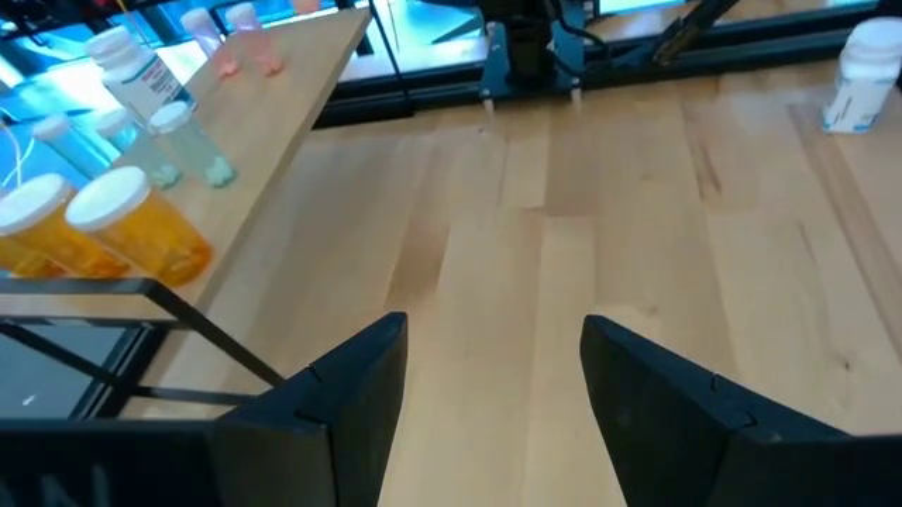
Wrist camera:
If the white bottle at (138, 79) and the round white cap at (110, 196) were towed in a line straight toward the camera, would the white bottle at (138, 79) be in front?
no
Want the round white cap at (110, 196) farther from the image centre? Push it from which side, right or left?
right
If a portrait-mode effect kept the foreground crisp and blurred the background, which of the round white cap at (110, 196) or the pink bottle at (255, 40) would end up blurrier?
the pink bottle
